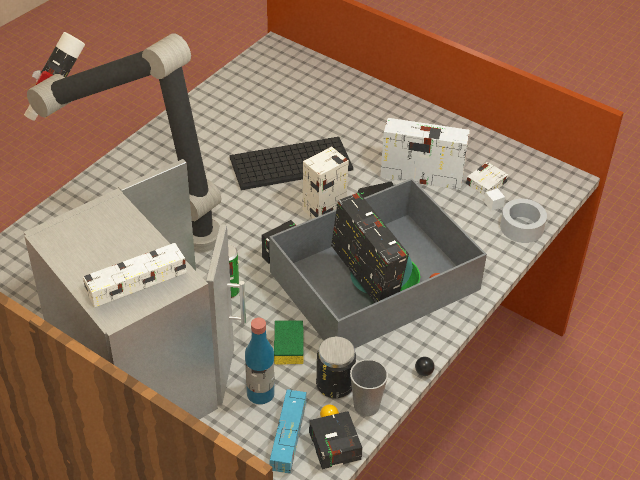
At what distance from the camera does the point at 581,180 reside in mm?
2931

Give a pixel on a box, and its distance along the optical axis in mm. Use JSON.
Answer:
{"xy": [486, 178], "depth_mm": 2889}

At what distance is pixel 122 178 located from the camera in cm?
290.5

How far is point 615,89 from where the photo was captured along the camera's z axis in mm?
4251

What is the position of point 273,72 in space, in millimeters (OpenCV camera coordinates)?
(-134, -482, 3236)

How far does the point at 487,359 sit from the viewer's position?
3318 mm

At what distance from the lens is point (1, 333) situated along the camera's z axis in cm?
219.3

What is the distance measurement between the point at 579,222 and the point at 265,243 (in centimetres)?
93.5

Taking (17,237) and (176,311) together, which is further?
(17,237)

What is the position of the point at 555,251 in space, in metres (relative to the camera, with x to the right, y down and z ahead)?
(0.668, 0.033, 3.193)

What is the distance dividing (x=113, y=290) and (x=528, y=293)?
164.0cm

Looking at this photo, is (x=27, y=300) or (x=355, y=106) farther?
(x=355, y=106)

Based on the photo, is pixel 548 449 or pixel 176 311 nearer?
pixel 176 311

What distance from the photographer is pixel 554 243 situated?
3.18 metres

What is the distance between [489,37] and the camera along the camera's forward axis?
4476 mm

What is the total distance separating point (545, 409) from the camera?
10.477 feet

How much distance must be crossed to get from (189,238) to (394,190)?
1.748ft

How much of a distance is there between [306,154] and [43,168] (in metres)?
1.30
